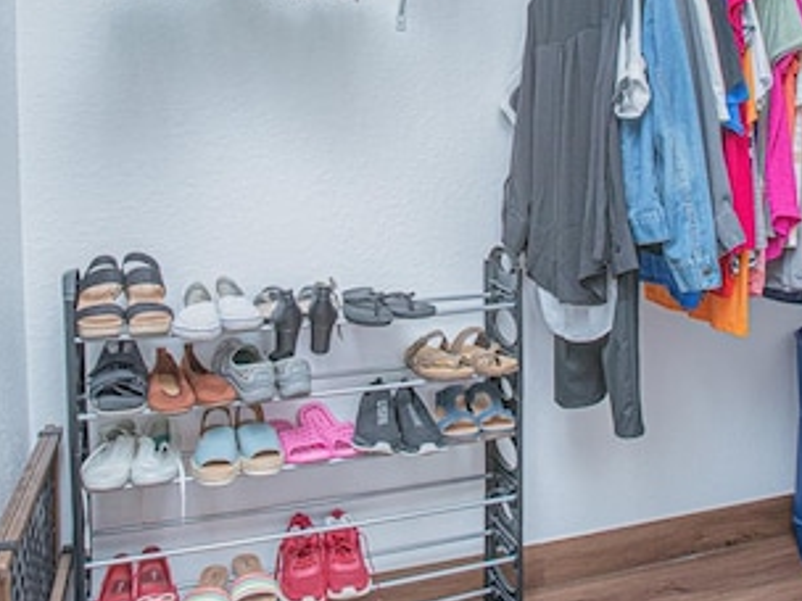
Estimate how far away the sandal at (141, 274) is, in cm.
157.2
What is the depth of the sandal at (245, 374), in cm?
156.8
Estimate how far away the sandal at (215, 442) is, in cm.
153.6
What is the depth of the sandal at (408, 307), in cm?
169.9
